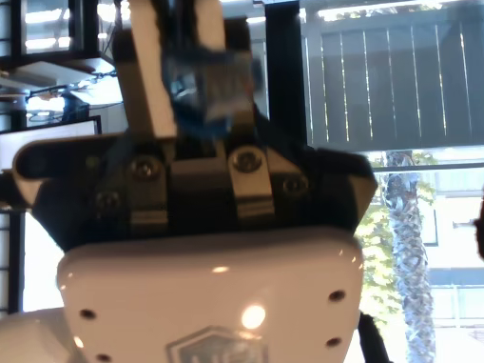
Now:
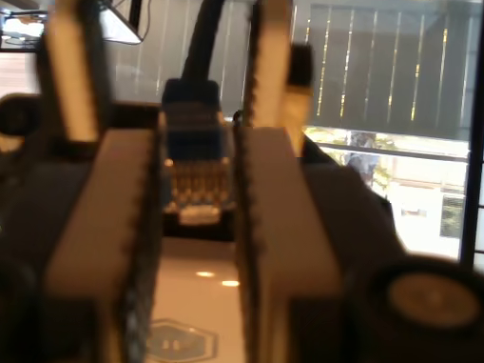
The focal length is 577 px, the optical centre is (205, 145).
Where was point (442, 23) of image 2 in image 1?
[457, 29]
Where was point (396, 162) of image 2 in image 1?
[438, 176]
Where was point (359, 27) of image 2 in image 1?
[374, 47]
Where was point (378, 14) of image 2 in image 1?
[390, 32]
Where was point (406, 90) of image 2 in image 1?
[432, 101]
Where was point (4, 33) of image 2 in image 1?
[28, 112]
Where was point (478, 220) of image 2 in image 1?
out of view
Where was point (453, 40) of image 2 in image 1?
[470, 45]
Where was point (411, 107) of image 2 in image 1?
[441, 118]
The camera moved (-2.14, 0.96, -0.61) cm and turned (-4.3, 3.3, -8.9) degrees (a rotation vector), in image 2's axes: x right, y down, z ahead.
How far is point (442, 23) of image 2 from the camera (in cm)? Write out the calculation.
Same point in image 1: (457, 29)
Lens distortion: small
Without the rotation = (457, 29) rotated by (4.3, -3.3, 8.9) degrees = (440, 25)
Parallax in x = 440 − 442 = -2 px, too small to triangulate
Depth ≈ 313.1 cm
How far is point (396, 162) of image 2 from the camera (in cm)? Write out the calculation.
Same point in image 1: (438, 176)
Lens distortion: small
Without the rotation = (438, 176) rotated by (4.3, -3.3, 8.9) degrees = (396, 165)
Parallax in y = 165 − 162 = 3 px, too small to triangulate
Depth ≈ 319.5 cm
